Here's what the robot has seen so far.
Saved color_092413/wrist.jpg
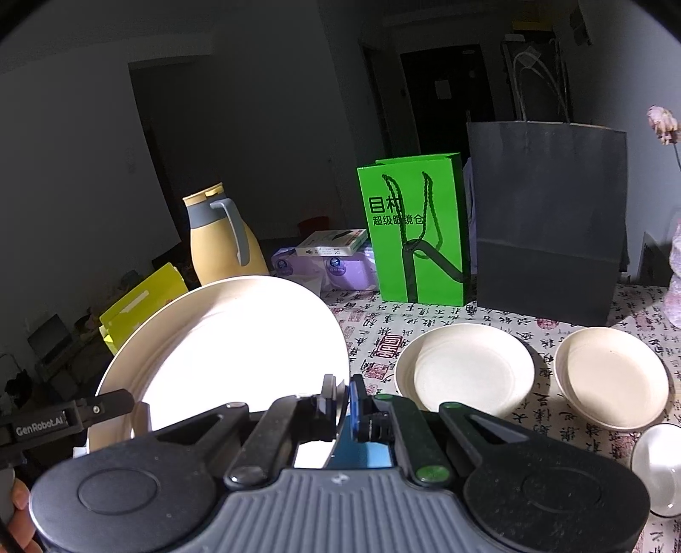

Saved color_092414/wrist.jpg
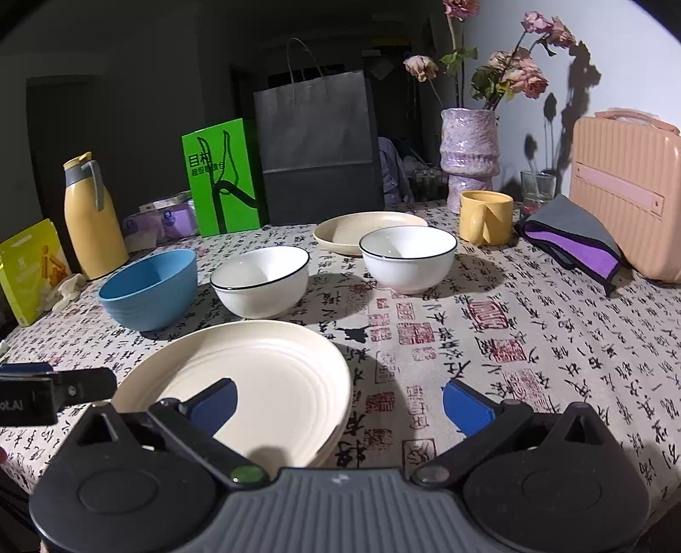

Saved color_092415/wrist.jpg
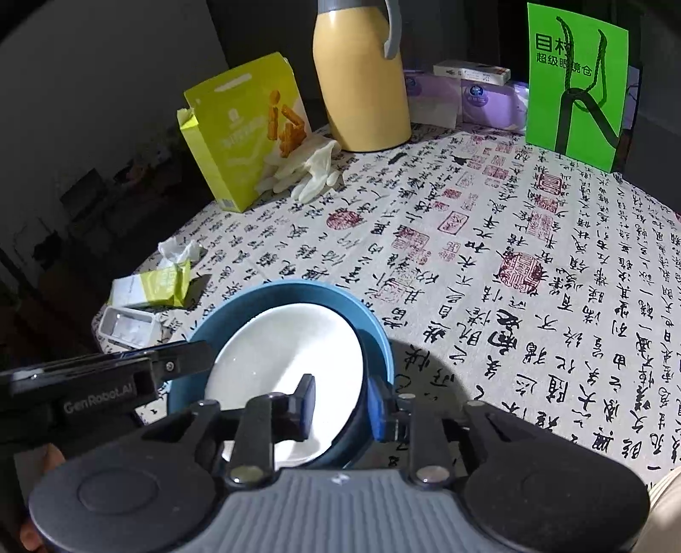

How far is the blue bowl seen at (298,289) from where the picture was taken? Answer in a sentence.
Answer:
The blue bowl seen at (298,289) lies at roughly 22.8 cm from the camera.
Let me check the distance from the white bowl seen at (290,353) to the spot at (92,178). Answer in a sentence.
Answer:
The white bowl seen at (290,353) and the spot at (92,178) sit about 222.8 cm from each other.
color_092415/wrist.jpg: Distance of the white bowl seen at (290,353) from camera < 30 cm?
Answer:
Yes.
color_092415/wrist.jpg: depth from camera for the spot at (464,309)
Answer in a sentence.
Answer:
From where the picture was taken, the spot at (464,309) is about 27.0 cm away.
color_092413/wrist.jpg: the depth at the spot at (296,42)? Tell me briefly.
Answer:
The depth of the spot at (296,42) is 210.4 cm.
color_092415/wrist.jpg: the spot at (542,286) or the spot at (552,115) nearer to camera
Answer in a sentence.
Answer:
The nearer to the camera, of the spot at (542,286) and the spot at (552,115), is the spot at (542,286).
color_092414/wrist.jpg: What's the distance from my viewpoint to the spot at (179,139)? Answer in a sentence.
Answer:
The distance from the camera to the spot at (179,139) is 247.9 cm.
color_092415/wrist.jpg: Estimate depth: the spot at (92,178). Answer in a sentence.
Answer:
The distance from the camera to the spot at (92,178) is 146.6 cm.
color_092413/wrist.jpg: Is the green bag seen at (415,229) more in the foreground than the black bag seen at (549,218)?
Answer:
No.
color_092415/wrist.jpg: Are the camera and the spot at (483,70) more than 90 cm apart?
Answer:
No.
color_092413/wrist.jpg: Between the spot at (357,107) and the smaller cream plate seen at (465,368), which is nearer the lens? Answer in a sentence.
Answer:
Of the smaller cream plate seen at (465,368) and the spot at (357,107), the lower depth value goes to the smaller cream plate seen at (465,368).
